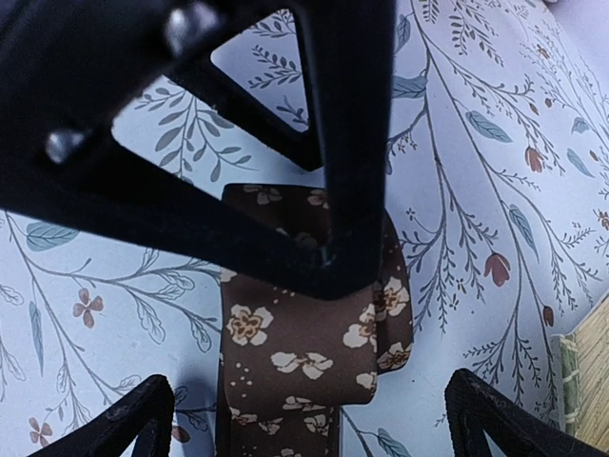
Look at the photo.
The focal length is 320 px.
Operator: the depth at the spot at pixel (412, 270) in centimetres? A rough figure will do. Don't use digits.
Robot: Twelve centimetres.
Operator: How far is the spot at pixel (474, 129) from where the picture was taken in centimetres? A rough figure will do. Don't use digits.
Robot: Fifteen centimetres.
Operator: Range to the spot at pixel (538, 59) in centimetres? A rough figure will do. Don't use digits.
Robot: Eighteen centimetres.
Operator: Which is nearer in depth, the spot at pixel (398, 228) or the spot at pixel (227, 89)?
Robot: The spot at pixel (227, 89).
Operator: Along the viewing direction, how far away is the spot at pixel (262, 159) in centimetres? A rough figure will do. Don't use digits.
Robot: Thirteen centimetres.
